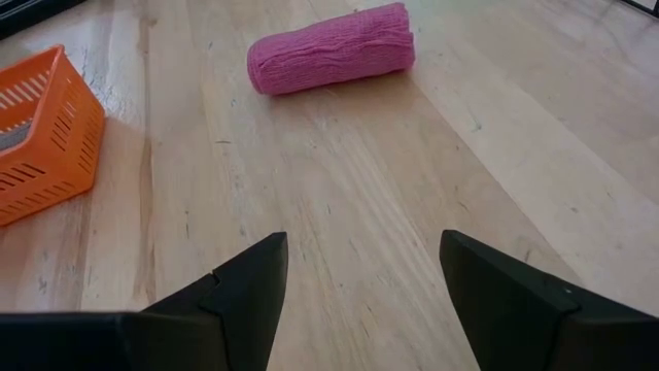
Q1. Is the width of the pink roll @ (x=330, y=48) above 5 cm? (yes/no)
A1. no

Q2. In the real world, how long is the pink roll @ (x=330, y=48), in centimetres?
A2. 10.6 cm

